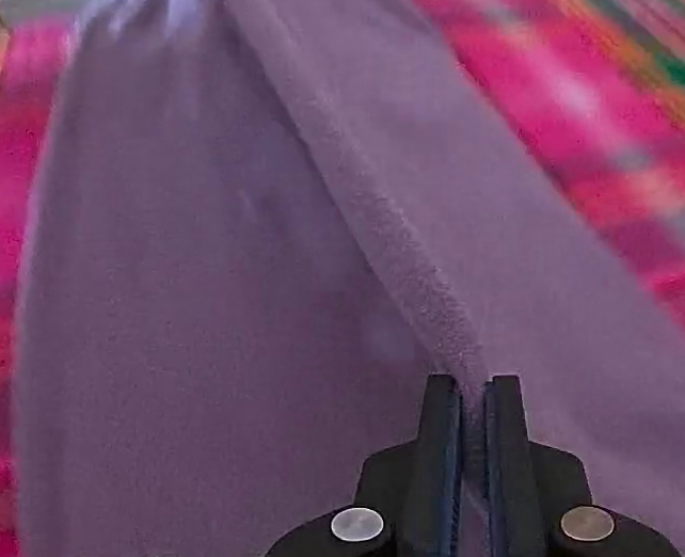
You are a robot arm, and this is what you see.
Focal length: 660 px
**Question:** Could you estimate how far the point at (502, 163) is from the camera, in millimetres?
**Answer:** 292 millimetres.

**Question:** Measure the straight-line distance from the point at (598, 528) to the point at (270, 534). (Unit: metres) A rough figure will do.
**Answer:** 0.14 metres.

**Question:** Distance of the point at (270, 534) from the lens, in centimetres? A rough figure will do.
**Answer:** 19 centimetres.

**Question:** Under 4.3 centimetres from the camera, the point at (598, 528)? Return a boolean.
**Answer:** False

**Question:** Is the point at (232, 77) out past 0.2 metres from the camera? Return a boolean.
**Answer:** True

